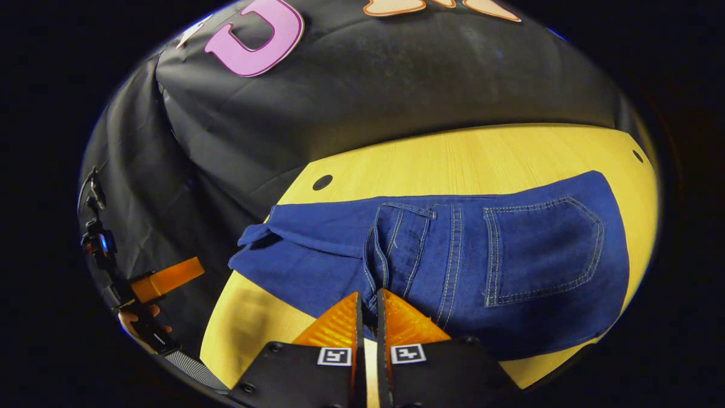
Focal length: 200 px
* **point (485, 105) distance to camera:** 30.3 cm
* **shallower of point (410, 211) and point (461, 117):** Point (410, 211)
* **point (477, 118) depth estimate:** 33.8 cm
* **point (451, 110)/point (290, 114) closer to camera:** Point (451, 110)
